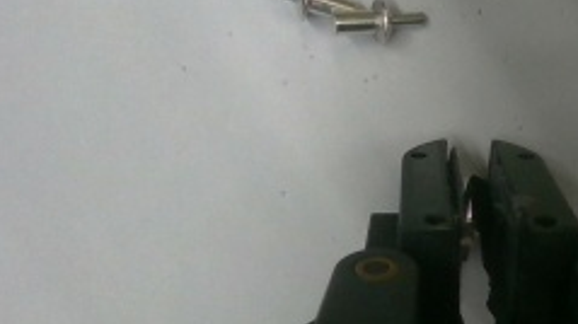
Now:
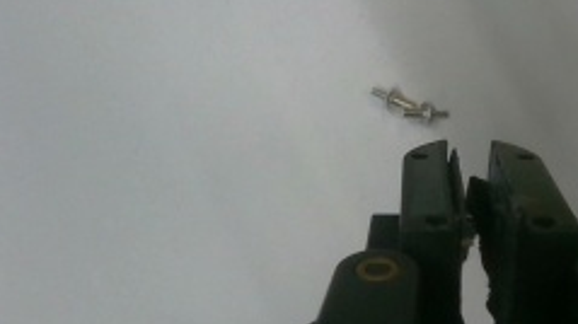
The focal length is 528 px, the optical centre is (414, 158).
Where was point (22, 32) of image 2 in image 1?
out of view
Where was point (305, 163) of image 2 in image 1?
[170, 136]
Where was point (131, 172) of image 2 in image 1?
out of view
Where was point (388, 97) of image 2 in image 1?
out of view
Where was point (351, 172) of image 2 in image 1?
[256, 146]
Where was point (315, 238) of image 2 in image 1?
[205, 270]
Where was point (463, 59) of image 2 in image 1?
out of view
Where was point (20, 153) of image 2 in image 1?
out of view
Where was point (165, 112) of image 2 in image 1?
out of view
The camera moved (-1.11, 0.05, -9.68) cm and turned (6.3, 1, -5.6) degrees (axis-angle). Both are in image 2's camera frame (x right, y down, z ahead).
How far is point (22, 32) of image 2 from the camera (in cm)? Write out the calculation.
Same point in image 1: out of view, so can't triangulate
Depth by eye ≈ 21.0 cm
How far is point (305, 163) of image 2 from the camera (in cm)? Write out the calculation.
Same point in image 1: (170, 136)
Lens distortion: small
Corrected for the turn = (170, 136) rotated by (-6.3, -1, 5.6) degrees = (159, 170)
Shift in x = 159 − 305 = -146 px
Pixels from centre = 159 − 414 = -255 px
Depth = (focal length × move right − pixels from centre × move ahead) ÷ shift = (528 × (-1.11) − (-255) × (-9.68)) ÷ (-146) = (-586.08 − 2468.4) ÷ (-146) = -3054.48 ÷ (-146) = 20.9 cm
